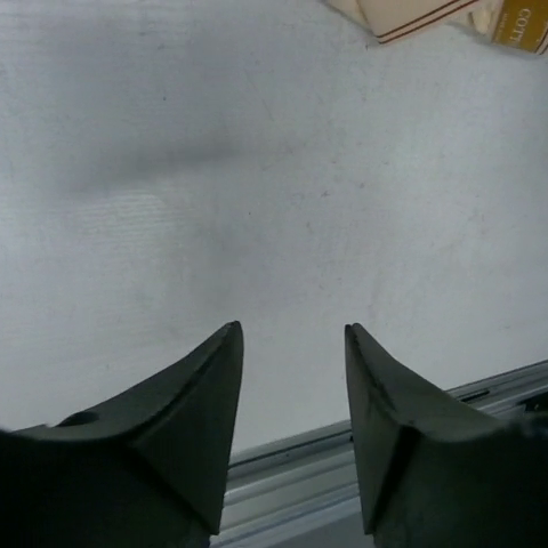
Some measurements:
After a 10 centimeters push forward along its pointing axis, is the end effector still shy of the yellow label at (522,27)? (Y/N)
Y
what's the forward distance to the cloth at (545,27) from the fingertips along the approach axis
16.2 centimeters
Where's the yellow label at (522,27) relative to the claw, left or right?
right
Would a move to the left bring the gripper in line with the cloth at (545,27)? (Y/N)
N
